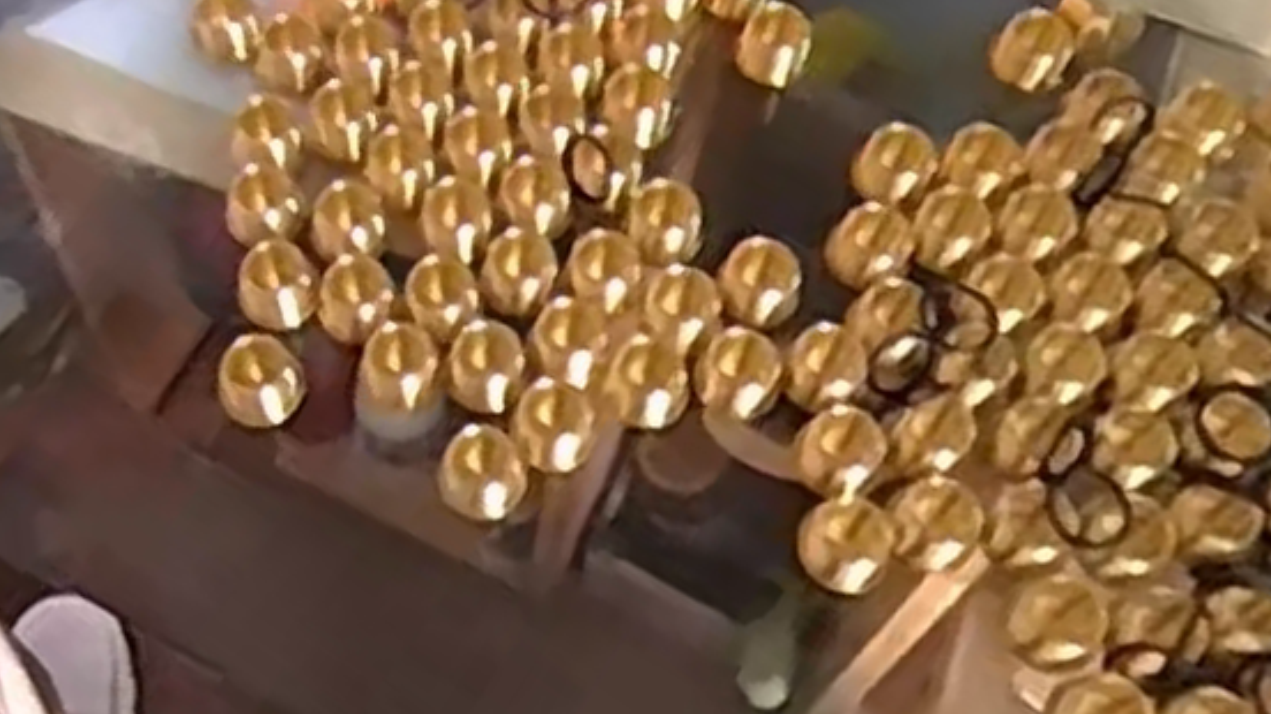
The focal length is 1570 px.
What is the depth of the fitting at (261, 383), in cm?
39.6
